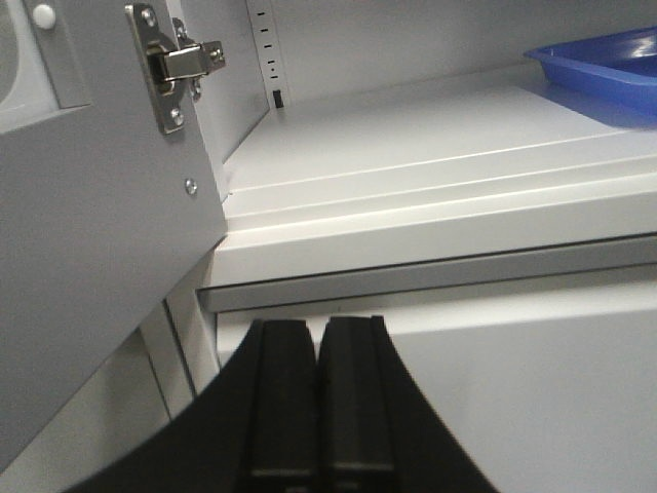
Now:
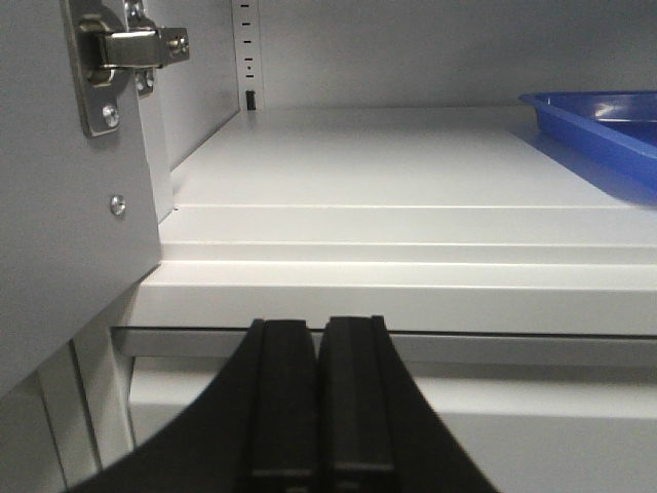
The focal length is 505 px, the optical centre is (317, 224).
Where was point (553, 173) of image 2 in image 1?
[558, 115]
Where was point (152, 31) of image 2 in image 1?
[197, 46]
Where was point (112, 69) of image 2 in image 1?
[172, 81]
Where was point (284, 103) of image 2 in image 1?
[308, 96]
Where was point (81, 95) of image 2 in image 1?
[155, 102]
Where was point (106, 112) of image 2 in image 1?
[173, 114]
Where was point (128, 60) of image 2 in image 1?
[183, 72]
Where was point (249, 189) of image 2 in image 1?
[289, 170]
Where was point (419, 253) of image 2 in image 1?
[437, 195]
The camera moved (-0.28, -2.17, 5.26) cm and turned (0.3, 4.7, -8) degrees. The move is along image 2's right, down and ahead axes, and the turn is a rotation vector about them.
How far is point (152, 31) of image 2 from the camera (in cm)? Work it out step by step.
Same point in image 1: (197, 46)
Lens distortion: small
Corrected for the turn = (197, 46) rotated by (-0.3, -4.7, 8) degrees = (179, 27)
Disparity in x = 179 - 152 = 27 px
Pixels from centre = 179 - 317 = -138 px
Depth = (focal length * move right - pixels from centre * move ahead) / disparity = (505 * (-0.28) - (-138) * 5.26) / 27 = (-141.4 - (-725.88)) / 27 = 584.48 / 27 = 21.6 cm
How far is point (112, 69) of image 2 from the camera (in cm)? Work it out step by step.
Same point in image 1: (172, 81)
Lens distortion: small
Corrected for the turn = (172, 81) rotated by (-0.3, -4.7, 8) degrees = (148, 58)
Disparity in x = 148 - 112 = 36 px
Pixels from centre = 148 - 317 = -169 px
Depth = (focal length * move right - pixels from centre * move ahead) / disparity = (505 * (-0.28) - (-169) * 5.26) / 36 = (-141.4 - (-888.94)) / 36 = 747.54 / 36 = 20.8 cm
